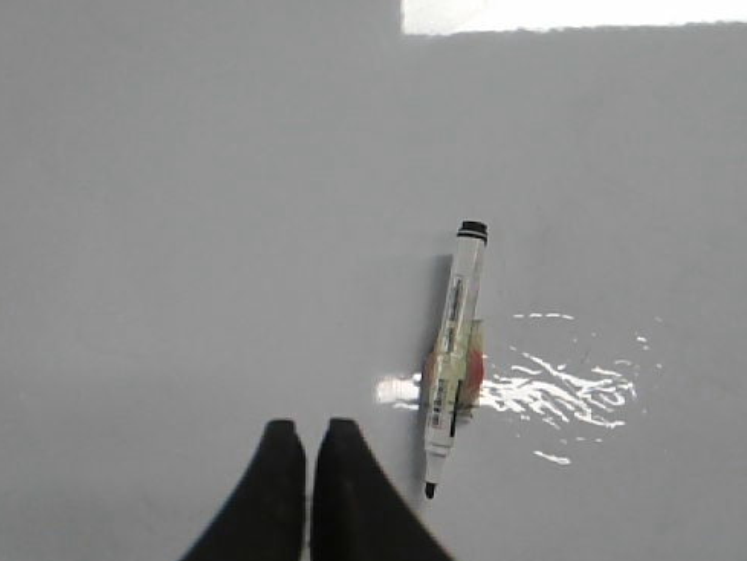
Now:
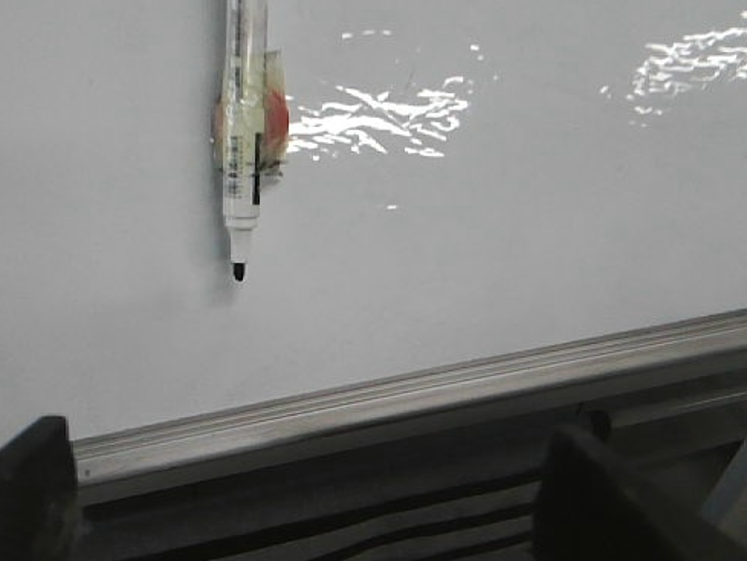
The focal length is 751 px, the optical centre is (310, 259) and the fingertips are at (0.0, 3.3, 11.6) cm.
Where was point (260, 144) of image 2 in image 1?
[460, 389]
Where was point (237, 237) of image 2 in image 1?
[432, 461]
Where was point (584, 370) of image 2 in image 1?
out of view
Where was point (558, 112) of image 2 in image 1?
[713, 404]
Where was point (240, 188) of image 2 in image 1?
[441, 421]
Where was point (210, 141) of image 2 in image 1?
[420, 381]
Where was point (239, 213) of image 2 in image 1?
[437, 441]
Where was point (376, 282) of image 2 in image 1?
[543, 525]
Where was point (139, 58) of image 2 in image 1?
[378, 312]
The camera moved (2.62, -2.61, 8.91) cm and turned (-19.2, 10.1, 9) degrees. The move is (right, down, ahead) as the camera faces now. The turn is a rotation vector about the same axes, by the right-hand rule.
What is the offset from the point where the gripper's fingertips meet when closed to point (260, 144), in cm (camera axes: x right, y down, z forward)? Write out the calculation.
Same point in image 1: (460, 389)
Lens distortion: small
Without the rotation = (460, 389) rotated by (19.2, -10.1, -9) degrees = (324, 121)
Parallax in x = 324 - 260 = 64 px
Pixels from centre = 324 - 310 = 14 px
Depth = (focal length * move right - pixels from centre * move ahead) / parallax = (751 * 2.62 - 14 * 8.91) / 64 = (1967.62 - 124.74) / 64 = 1842.88 / 64 = 28.8 cm
Right of the camera = (x - centre x) * depth / focal length = (260 - 310) * 28.8 / 751 = -1.9 cm
Down from the camera = (y - centre y) * depth / focal length = (144 - 259) * 28.8 / 751 = -4.4 cm
From the fingertips = (right, down, depth) - fingertips = (-1.9, -4.4, 28.8) - (0.0, 3.3, 11.6) = (-1.9, -7.7, 17.2) cm
Between the fingers? no
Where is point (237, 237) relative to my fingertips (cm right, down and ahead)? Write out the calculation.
Same point in image 1: (432, 461)
Lens distortion: small
Without the rotation = (432, 461) rotated by (19.2, -10.1, -9) degrees = (306, 194)
Parallax in x = 306 - 237 = 69 px
Pixels from centre = 306 - 310 = -4 px
Depth = (focal length * move right - pixels from centre * move ahead) / parallax = (751 * 2.62 - (-4) * 8.91) / 69 = (1967.62 - (-35.64)) / 69 = 2003.26 / 69 = 29.0 cm
Right of the camera = (x - centre x) * depth / focal length = (237 - 310) * 29.0 / 751 = -2.8 cm
Down from the camera = (y - centre y) * depth / focal length = (237 - 259) * 29.0 / 751 = -0.8 cm
From the fingertips = (right, down, depth) - fingertips = (-2.8, -0.8, 29.0) - (0.0, 3.3, 11.6) = (-2.8, -4.1, 17.4) cm
Between the fingers? no
